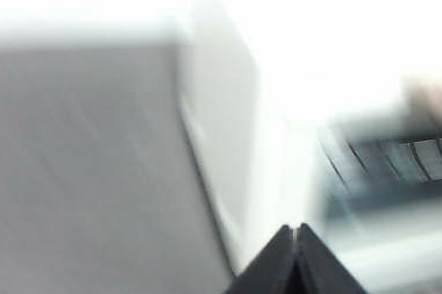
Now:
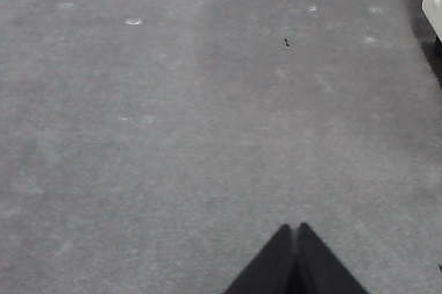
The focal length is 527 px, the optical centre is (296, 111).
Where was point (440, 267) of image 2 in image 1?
out of view
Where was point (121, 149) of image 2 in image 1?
out of view
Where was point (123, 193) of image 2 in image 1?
out of view
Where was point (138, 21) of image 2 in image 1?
out of view
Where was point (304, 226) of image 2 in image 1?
on the gripper
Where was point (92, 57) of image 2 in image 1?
out of view
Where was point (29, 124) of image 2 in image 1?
out of view
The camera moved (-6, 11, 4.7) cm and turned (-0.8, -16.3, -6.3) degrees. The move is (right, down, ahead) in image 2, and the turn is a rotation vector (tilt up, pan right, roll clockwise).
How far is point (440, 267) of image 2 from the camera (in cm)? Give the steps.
Match in image 1: out of view, so can't triangulate
Depth: about 26.7 cm
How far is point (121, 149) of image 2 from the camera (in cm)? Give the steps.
Match in image 1: out of view, so can't triangulate
Depth: about 33.3 cm
